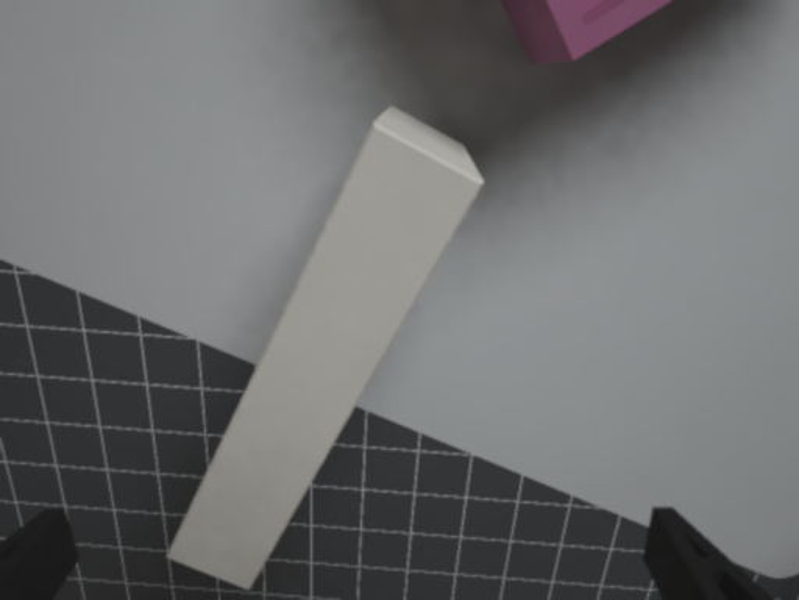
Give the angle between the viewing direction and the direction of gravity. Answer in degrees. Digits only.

22

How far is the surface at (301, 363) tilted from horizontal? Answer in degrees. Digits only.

0

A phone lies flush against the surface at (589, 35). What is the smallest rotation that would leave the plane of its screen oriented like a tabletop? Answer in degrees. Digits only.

0

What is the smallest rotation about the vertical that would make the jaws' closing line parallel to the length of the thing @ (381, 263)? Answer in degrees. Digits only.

62

